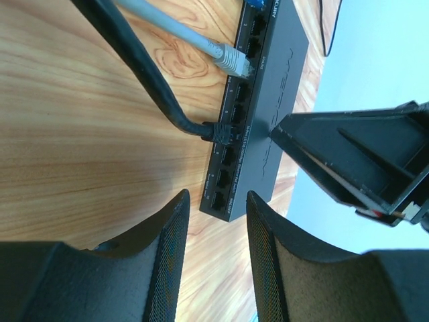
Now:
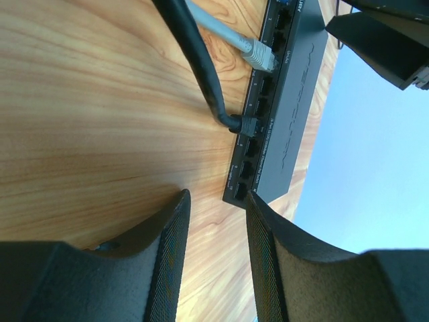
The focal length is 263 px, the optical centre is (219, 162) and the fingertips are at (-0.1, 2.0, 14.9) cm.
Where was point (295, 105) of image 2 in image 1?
[275, 112]
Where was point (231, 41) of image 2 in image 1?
[200, 47]
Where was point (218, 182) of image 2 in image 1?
[194, 191]
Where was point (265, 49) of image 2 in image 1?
[238, 55]
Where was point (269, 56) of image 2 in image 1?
[243, 62]
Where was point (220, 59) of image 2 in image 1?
[189, 65]
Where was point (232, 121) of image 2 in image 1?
[201, 130]
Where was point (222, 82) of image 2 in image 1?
[192, 89]
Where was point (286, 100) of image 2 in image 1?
[264, 107]
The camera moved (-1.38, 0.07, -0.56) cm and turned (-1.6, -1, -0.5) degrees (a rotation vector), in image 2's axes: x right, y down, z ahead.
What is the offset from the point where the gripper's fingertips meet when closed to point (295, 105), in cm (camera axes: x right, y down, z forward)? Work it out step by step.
In image 1: (275, 112)
Lens distortion: small, but the parallax is too slight for a reliable depth
Estimated depth ≈ 21.2 cm
Right of the camera = (x − centre x) × depth / focal length = (295 − 219) × 21.2 / 263 = 6.1 cm
Down from the camera = (y − centre y) × depth / focal length = (105 − 162) × 21.2 / 263 = -4.6 cm
From the fingertips = (right, down, depth) − fingertips = (6.1, -4.6, 21.2) − (-0.1, 2.0, 14.9) = (6.2, -6.6, 6.3) cm
Between the fingers? no
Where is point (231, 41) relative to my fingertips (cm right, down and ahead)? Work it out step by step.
In image 1: (200, 47)
Lens distortion: small
Corrected for the turn = (200, 47) rotated by (1.6, 1, 0.5) degrees = (205, 38)
Shift in x = 205 − 231 = -26 px
Pixels from centre = 205 − 219 = -14 px
Depth = (focal length × move right − pixels from centre × move ahead) / shift = (263 × (-1.38) − (-14) × (-0.56)) / (-26) = (-362.94 − 7.84) / (-26) = -370.78 / (-26) = 14.3 cm
Right of the camera = (x − centre x) × depth / focal length = (231 − 219) × 14.3 / 263 = 0.7 cm
Down from the camera = (y − centre y) × depth / focal length = (41 − 162) × 14.3 / 263 = -6.6 cm
From the fingertips = (right, down, depth) − fingertips = (0.7, -6.6, 14.3) − (-0.1, 2.0, 14.9) = (0.8, -8.6, -0.6) cm
Between the fingers? no
